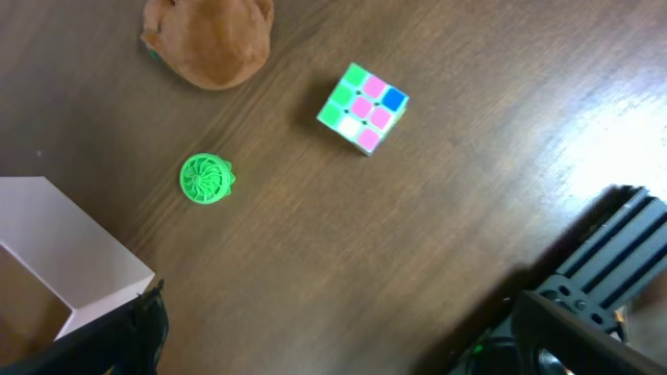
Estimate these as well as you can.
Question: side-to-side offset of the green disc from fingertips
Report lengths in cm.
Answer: 12.6 cm left, roughly.

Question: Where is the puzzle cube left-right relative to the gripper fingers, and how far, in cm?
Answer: 2.5 cm right, approximately.

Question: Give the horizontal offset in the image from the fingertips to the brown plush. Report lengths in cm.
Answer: It comes to 10.4 cm left.

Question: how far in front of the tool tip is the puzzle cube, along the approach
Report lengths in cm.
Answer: Approximately 21.4 cm.

